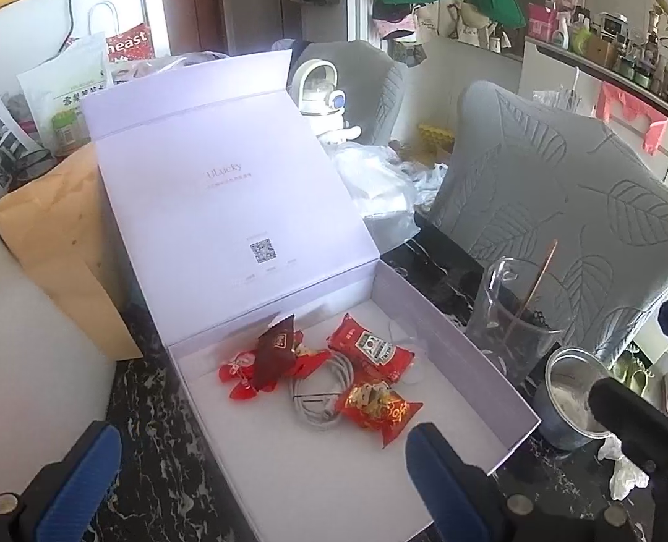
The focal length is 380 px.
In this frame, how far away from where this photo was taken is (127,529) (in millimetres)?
210

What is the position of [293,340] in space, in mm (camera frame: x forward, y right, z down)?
(310, -33, 57)

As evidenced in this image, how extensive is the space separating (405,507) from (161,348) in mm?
276

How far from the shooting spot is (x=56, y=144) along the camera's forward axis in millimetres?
450

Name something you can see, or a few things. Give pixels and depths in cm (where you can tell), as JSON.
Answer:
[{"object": "brown snack packet", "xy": [276, 349], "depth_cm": 29.6}, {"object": "white box", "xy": [482, 367], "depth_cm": 30.1}, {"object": "glass beaker", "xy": [515, 319]}, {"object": "snack bag", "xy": [376, 404], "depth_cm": 28.7}, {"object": "ketchup packet", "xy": [371, 345], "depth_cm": 33.1}, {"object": "coiled white cable", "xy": [317, 402]}]

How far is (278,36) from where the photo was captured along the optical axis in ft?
9.15

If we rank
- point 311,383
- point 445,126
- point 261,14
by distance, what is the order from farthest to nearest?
point 261,14 > point 445,126 > point 311,383

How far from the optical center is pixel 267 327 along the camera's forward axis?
341mm

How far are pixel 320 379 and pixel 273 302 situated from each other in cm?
8.0

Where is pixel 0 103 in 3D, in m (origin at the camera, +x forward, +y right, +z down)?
(0.385, -0.505, -0.296)

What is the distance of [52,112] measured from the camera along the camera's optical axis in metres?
0.45

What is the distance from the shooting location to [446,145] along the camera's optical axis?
2.28 meters

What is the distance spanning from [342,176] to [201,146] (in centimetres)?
15.1

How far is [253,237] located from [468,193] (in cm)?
40.7

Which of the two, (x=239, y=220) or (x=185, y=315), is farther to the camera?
(x=239, y=220)

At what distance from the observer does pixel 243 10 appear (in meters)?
2.90

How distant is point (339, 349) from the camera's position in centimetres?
33.7

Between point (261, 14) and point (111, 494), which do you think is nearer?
point (111, 494)
